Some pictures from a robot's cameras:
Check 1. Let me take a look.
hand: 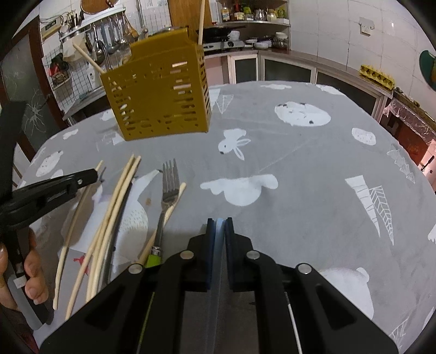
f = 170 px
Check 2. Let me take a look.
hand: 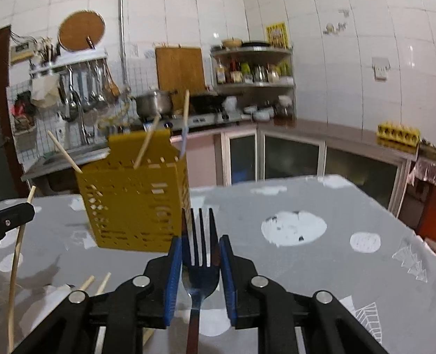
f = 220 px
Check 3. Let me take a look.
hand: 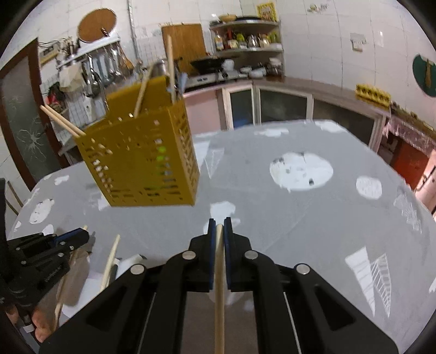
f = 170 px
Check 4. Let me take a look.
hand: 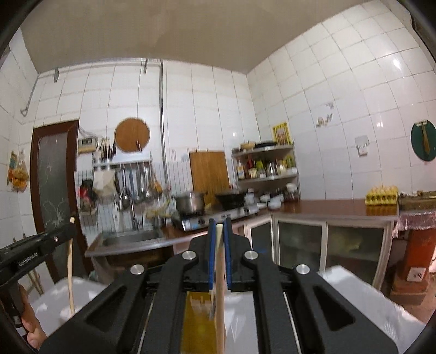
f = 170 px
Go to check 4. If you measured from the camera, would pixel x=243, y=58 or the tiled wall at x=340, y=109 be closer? the tiled wall at x=340, y=109
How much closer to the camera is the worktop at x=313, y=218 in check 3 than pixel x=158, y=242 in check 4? 0.807 meters
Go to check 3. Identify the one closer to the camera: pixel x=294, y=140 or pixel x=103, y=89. pixel x=294, y=140
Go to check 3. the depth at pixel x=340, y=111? 0.821 meters
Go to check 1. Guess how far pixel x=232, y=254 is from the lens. 0.074 meters
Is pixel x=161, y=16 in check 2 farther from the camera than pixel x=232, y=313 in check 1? yes
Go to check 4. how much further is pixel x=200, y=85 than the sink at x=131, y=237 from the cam 0.804 meters
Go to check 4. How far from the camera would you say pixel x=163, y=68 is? 1.690 meters
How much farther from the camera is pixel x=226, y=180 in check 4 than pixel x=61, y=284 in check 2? 1.734 meters
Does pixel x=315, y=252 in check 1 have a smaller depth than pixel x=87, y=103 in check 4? yes
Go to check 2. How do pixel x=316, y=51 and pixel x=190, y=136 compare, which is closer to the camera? pixel x=190, y=136
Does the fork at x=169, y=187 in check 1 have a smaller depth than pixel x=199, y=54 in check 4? yes
